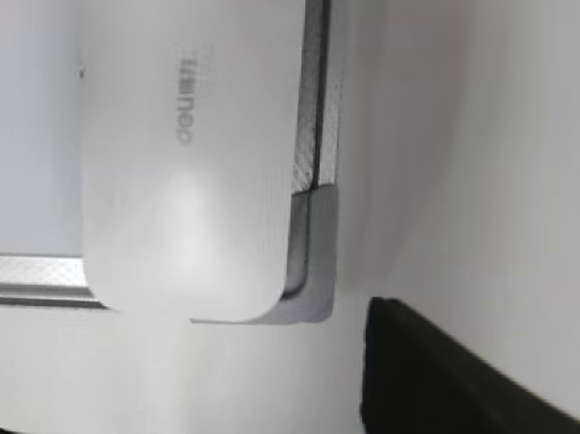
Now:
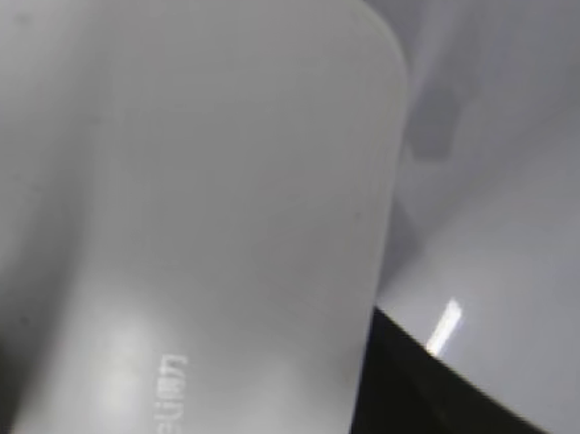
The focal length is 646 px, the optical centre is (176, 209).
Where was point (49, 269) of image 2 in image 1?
out of view
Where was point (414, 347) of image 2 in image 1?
on the gripper
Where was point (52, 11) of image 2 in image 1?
out of view
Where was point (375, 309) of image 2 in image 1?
on the gripper
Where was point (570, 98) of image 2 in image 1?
out of view
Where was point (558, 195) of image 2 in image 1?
out of view
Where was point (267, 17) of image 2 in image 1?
out of view
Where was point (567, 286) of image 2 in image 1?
out of view
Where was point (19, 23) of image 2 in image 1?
out of view
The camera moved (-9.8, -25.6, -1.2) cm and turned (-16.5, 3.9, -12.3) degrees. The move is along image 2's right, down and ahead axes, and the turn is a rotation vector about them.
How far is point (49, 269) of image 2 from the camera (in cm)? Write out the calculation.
In image 1: out of view, so can't triangulate
Depth ≈ 9.8 cm
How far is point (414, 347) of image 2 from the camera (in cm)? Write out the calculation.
In image 1: it moves with the camera, so can't triangulate
Depth ≈ 9.8 cm
